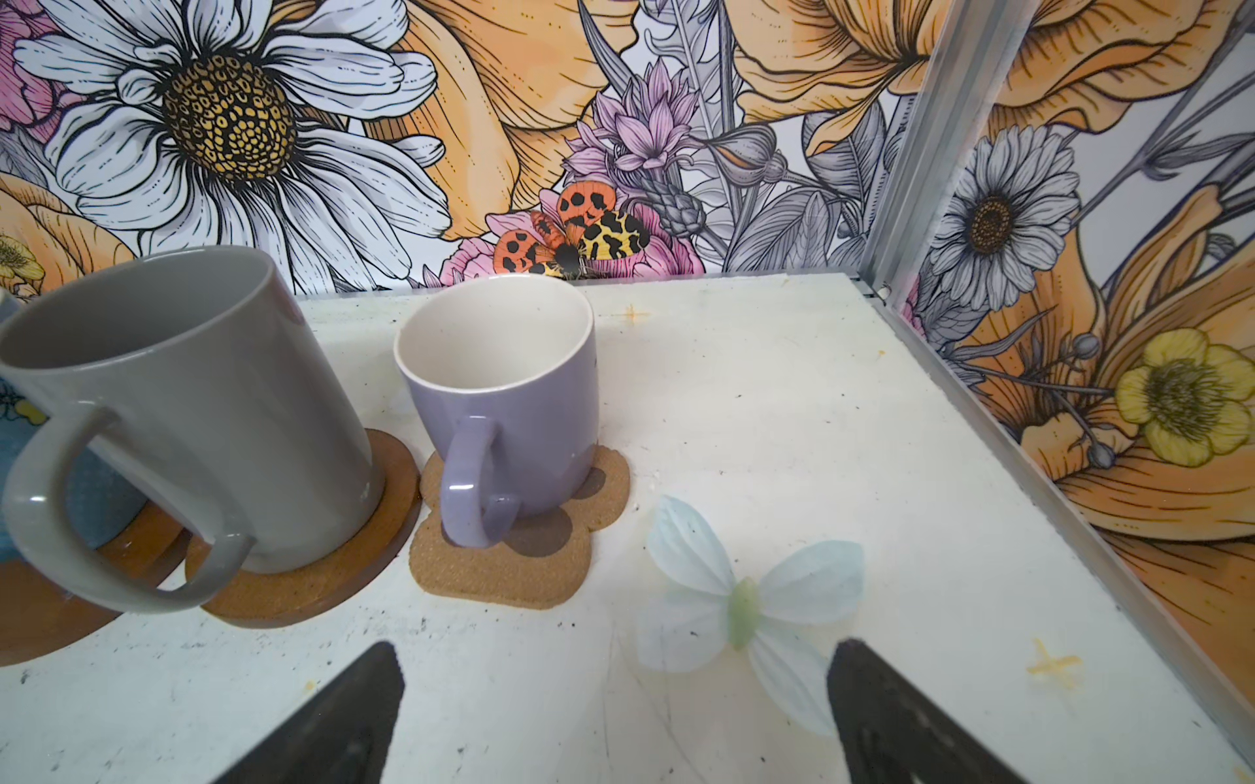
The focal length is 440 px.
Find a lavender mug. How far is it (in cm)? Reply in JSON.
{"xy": [494, 349], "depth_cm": 23.9}
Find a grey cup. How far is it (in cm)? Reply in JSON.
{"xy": [167, 357], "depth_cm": 13.3}
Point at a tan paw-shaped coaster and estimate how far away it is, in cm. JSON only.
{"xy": [529, 573], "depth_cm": 20.9}
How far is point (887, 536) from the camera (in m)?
0.223
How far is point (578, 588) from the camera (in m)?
0.208
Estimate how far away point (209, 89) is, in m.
0.337
